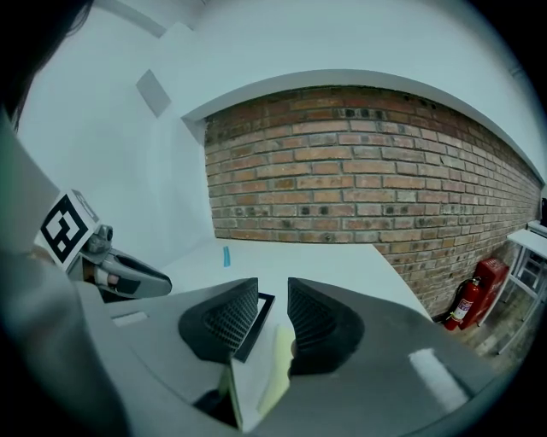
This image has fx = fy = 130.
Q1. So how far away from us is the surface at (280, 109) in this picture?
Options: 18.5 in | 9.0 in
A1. 18.5 in

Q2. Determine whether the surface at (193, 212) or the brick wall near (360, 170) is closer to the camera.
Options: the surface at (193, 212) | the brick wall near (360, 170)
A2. the brick wall near (360, 170)

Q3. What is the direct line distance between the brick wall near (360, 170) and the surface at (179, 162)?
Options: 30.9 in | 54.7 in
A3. 30.9 in

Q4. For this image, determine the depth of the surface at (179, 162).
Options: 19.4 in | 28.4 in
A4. 19.4 in

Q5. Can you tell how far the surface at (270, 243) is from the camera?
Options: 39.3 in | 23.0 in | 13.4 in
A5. 23.0 in

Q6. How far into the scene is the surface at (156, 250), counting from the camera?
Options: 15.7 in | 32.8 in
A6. 15.7 in

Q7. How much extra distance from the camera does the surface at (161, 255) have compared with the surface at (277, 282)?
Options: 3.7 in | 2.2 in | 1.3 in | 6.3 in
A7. 3.7 in

